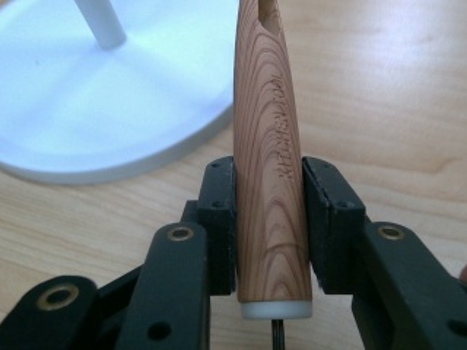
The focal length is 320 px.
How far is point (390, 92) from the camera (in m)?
0.19
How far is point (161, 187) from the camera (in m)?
0.17
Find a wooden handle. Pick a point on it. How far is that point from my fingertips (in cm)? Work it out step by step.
Where the fingertips would meet: at (275, 193), depth: about 11.2 cm
Wooden handle: at (273, 255), depth: about 8.3 cm
Ahead = object depth - fingertip depth = 8.3 - 11.2 = -2.9 cm
Right of the fingertips: about -0.3 cm
Down from the fingertips: about 1.5 cm
Total distance = sqrt(ahead^2 + right^2 + down^2) = sqrt((-2.9)^2 + (-0.3)^2 + 1.5^2) = 3.3 cm
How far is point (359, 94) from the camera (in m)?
0.19
